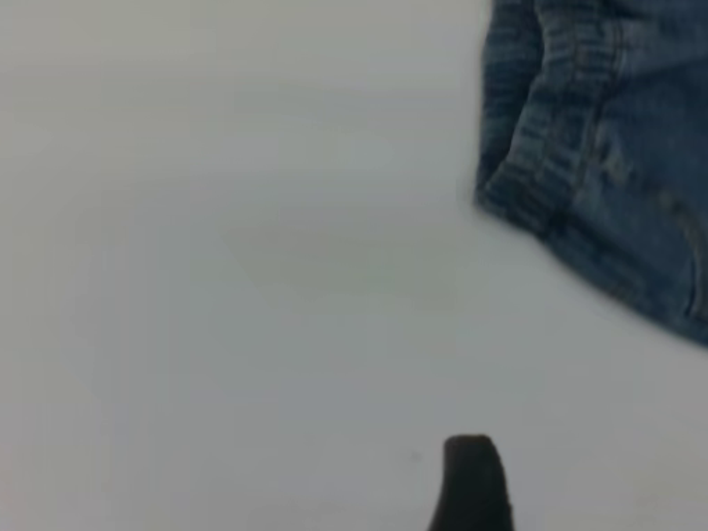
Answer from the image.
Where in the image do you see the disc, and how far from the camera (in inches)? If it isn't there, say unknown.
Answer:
unknown
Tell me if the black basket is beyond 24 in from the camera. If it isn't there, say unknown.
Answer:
unknown
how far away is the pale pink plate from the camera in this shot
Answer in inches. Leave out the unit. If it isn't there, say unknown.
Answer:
unknown
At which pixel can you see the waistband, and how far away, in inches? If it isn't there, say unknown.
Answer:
(542,99), 17.9 in
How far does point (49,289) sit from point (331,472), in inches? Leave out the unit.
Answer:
7.3
